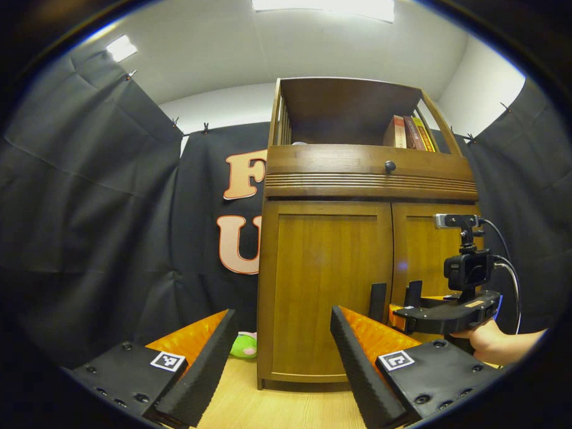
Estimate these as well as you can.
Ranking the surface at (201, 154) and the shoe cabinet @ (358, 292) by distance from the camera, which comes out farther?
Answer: the surface at (201, 154)
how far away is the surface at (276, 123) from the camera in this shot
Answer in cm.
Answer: 54.8 centimeters
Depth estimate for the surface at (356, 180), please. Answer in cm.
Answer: 41.8 centimeters
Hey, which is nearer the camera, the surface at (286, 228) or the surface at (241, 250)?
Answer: the surface at (286, 228)
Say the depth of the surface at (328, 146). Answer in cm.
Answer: 45.7 centimeters
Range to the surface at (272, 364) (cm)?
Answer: 33.3 centimeters
